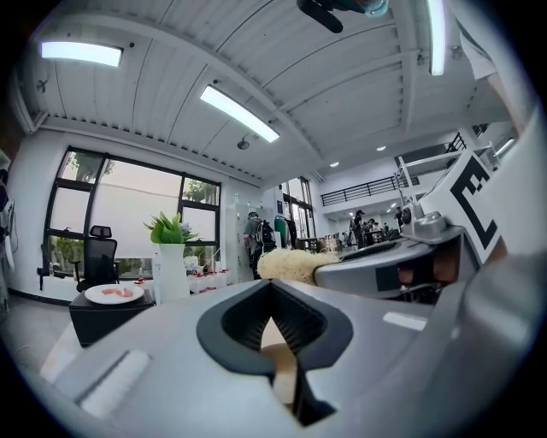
less depth (point (x=302, y=233) vs point (x=202, y=282))	Point (x=202, y=282)
nearer to lens (point (x=251, y=113) / point (x=261, y=157))	Point (x=251, y=113)
closer to camera (point (x=292, y=176) vs point (x=217, y=266))	Point (x=217, y=266)
point (x=158, y=147) distance to camera	1.8 meters
true distance point (x=292, y=176) to point (x=158, y=147)	3.1 meters
point (x=202, y=282) → point (x=302, y=233) length	3.9 meters
true distance point (x=251, y=113) to point (x=217, y=266)	2.8 meters
